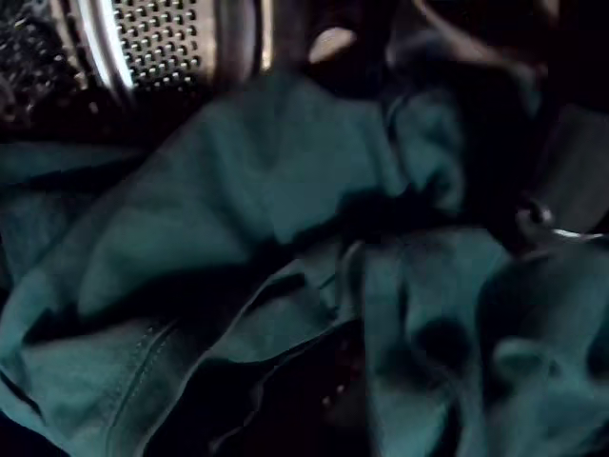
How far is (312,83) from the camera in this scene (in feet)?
0.289

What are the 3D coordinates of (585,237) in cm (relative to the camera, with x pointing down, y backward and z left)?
(0.0, -6.8, -6.5)

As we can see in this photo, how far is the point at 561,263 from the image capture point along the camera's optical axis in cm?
6.6

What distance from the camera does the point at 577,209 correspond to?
0.068 metres

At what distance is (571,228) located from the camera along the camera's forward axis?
6.8 cm

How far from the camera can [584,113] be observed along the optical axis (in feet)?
0.220

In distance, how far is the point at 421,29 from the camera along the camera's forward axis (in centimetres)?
9.1

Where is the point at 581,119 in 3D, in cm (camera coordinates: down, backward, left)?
(-2.6, -6.4, -6.1)

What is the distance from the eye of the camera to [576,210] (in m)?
0.068

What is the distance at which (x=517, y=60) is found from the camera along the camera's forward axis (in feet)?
0.245

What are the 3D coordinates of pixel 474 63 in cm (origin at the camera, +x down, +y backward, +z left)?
(-4.9, -8.2, -4.6)

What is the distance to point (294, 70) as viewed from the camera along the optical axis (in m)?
0.351
